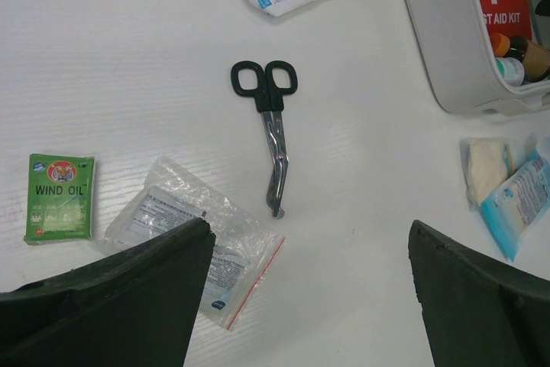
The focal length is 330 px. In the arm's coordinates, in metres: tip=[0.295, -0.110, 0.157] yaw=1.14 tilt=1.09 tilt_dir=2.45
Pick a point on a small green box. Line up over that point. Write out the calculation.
Small green box: at (61, 175)
Going straight down, the gripper lands at: (240, 228)
Error right in the image ≈ -0.123 m
Error up in the image ≈ 0.034 m
Image right, in the arm's axes = (cos(yaw), sin(yaw)) = (cos(1.14), sin(1.14)) = (0.418, 0.909)
Image up, in the arm's axes = (-sin(yaw), cos(yaw)) = (-0.909, 0.418)
Move = error right × image right + error up × image up = -0.123 × (0.418, 0.909) + 0.034 × (-0.909, 0.418) = (-0.082, -0.098) m
Target = tip + move = (0.295, -0.110) + (-0.082, -0.098) = (0.213, -0.208) m
Distance to move = √((-0.082)² + (-0.098)²) = 0.128 m
Lined up before the move (within 0.02 m)? 0.128 ≥ 0.02, so no
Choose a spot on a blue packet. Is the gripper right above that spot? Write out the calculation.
Blue packet: at (516, 206)
Going straight down, the gripper lands at: (240, 228)
Error right in the image ≈ 0.353 m
Error up in the image ≈ 0.032 m
Image right, in the arm's axes = (cos(yaw), sin(yaw)) = (cos(1.14), sin(1.14)) = (0.418, 0.909)
Image up, in the arm's axes = (-sin(yaw), cos(yaw)) = (-0.909, 0.418)
Move = error right × image right + error up × image up = 0.353 × (0.418, 0.909) + 0.032 × (-0.909, 0.418) = (0.118, 0.334) m
Target = tip + move = (0.295, -0.110) + (0.118, 0.334) = (0.413, 0.224) m
Distance to move = √(0.118² + 0.334²) = 0.354 m
Lined up (within 0.02 m)? 0.354 ≥ 0.02, so no
